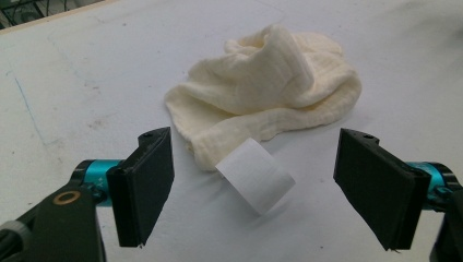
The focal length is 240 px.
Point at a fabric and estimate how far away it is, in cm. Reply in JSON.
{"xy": [280, 85], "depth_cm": 18.4}
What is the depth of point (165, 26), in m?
0.33
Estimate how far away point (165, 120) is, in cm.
21.0
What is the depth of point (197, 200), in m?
0.16
